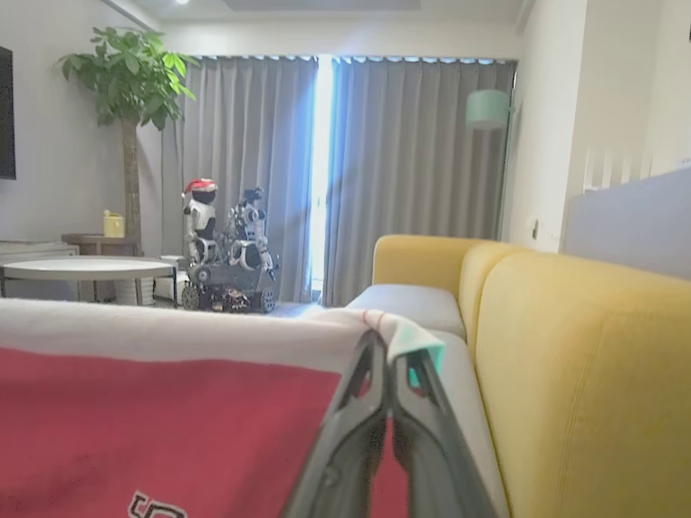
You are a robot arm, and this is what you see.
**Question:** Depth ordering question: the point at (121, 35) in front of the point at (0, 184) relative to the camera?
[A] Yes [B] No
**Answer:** [B] No

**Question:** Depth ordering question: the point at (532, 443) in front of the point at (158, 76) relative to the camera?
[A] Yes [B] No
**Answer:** [A] Yes

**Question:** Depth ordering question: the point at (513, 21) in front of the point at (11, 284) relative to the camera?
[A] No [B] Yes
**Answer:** [A] No

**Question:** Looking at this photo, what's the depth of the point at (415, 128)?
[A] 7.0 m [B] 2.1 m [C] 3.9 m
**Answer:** [C] 3.9 m

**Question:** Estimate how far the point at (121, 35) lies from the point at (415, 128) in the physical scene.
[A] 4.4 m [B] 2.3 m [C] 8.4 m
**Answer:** [B] 2.3 m

